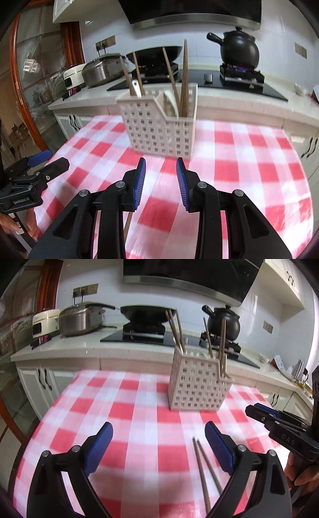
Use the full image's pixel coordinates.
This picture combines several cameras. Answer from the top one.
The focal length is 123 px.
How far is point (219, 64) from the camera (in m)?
0.715
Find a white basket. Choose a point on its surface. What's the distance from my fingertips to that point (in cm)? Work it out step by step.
Where the fingertips would meet: at (161, 165), depth ≈ 12.9 cm
White basket: at (157, 131), depth ≈ 23.7 cm
Ahead = object depth − fingertip depth = 23.7 − 12.9 = 10.8 cm
Right of the fingertips ≈ -0.6 cm
Down from the fingertips ≈ -3.6 cm
Straight-line distance = √(ahead² + right² + down²) = √(10.8² + (-0.6)² + (-3.6)²) = 11.4 cm
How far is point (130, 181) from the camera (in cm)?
8.3
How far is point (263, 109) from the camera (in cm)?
27.2
